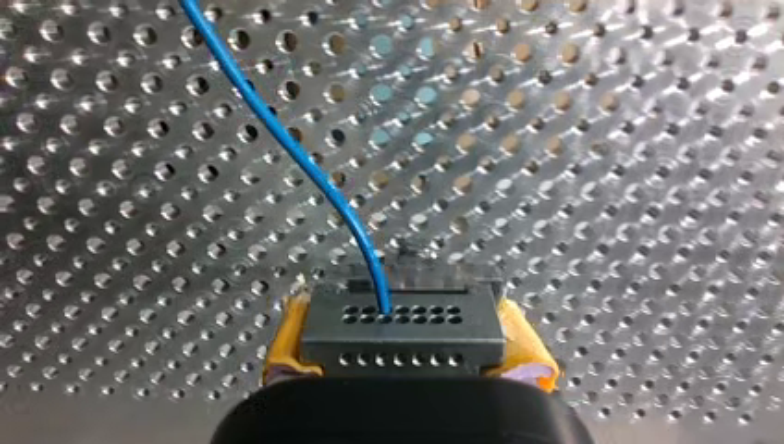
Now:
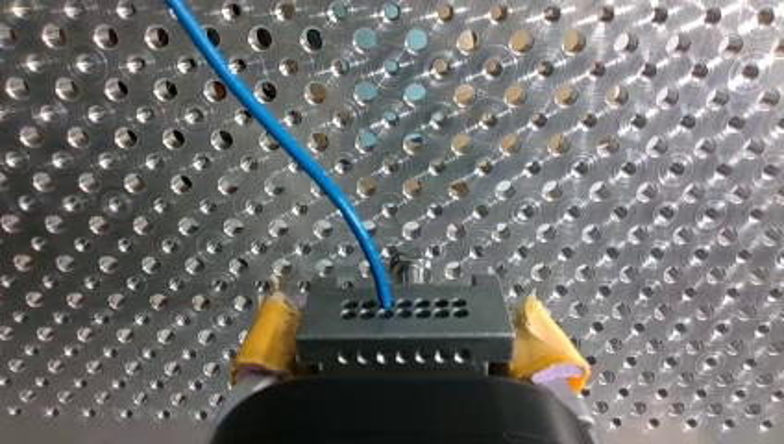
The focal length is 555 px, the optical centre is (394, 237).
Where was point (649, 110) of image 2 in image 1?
[638, 117]
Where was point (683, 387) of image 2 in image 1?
[668, 379]
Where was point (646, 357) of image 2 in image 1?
[633, 350]
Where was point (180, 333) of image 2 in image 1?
[200, 315]
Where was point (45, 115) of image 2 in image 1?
[86, 105]
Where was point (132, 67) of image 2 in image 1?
[168, 63]
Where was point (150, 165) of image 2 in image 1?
[180, 154]
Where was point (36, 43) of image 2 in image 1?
[82, 39]
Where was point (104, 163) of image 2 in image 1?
[137, 151]
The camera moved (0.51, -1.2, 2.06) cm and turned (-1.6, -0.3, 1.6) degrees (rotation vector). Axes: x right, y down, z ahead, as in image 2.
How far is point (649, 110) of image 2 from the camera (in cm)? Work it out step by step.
Same point in image 1: (638, 117)
Lens distortion: small
With the camera's turn undone = (638, 117) rotated by (1.6, 0.3, -1.6) degrees = (639, 93)
Parallax in y = 93 − 110 = -17 px
Pixels from centre = 93 − 237 = -144 px
Depth = (focal length × move down − pixels from centre × move ahead) / parallax = (555 × (-1.2) − (-144) × 2.06) / (-17) = (-666 − (-296.64)) / (-17) = -369.36 / (-17) = 21.7 cm
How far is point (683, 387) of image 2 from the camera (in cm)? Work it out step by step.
Same point in image 1: (668, 379)
Lens distortion: small
With the camera's turn undone = (668, 379) rotated by (1.6, 0.3, -1.6) degrees = (673, 355)
Parallax in y = 355 − 387 = -32 px
Pixels from centre = 355 − 237 = 118 px
Depth = (focal length × move down − pixels from centre × move ahead) / parallax = (555 × (-1.2) − 118 × 2.06) / (-32) = (-666 − 243.08) / (-32) = -909.08 / (-32) = 28.4 cm
